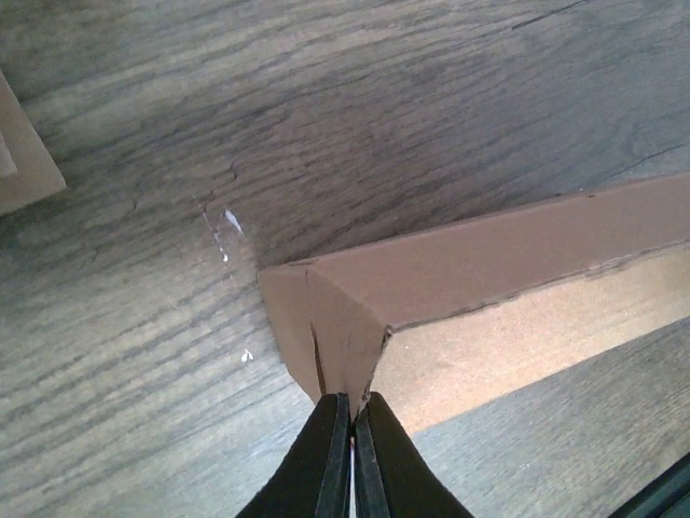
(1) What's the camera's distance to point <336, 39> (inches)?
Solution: 8.2 in
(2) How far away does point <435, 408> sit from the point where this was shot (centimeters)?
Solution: 12.5 cm
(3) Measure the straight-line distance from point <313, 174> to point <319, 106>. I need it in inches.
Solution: 1.3 in
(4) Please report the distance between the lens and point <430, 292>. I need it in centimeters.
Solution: 10.0 cm
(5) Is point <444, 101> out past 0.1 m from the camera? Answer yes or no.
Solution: Yes
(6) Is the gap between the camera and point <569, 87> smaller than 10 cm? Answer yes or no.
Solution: No
